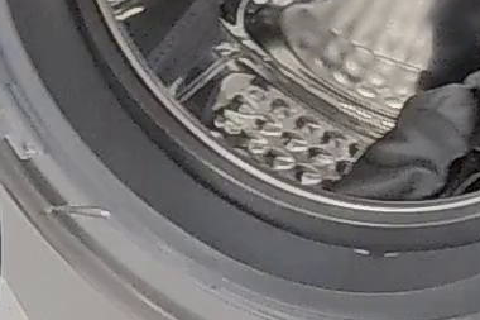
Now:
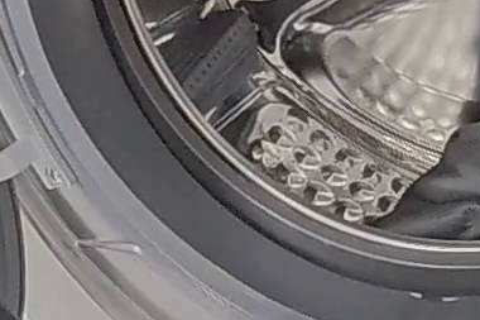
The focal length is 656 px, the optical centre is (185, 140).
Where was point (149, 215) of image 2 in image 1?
[118, 182]
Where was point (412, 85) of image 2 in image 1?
[369, 55]
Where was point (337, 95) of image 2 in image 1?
[298, 65]
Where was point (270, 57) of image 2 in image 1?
[233, 29]
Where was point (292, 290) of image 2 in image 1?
[250, 248]
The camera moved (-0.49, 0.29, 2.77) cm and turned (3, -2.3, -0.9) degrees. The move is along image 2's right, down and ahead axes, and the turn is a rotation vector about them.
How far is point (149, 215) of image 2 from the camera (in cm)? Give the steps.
Match in image 1: (118, 182)
Lens distortion: small
Corrected for the turn = (118, 182) rotated by (-3, 2.3, 0.9) degrees = (143, 216)
Parallax in x = 143 - 149 = -6 px, too small to triangulate
Depth ≈ 32.8 cm
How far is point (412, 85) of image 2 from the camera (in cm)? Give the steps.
Match in image 1: (369, 55)
Lens distortion: too large to triangulate
Depth ≈ 53.3 cm
